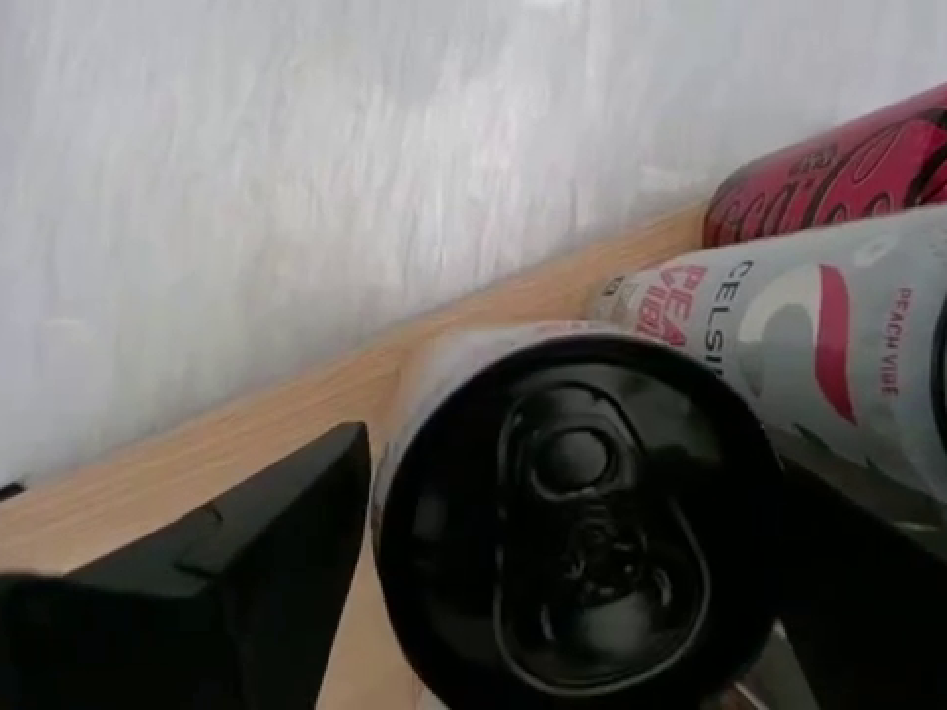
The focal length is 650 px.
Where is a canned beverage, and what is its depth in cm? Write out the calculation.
Location: (577, 490)
Edge pixels: (373, 514), (778, 514)
Size in the image = 778 - 373 = 405 px
Physical size ≈ 5.8 cm
Depth = focal length · physical size / size in the image = 650 · 5.8 / 405 = 9.3 cm
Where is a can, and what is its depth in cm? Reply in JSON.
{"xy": [918, 354], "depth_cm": 10.4}
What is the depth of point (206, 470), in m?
0.22
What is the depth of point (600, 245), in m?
0.25
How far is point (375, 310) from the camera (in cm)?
27.7
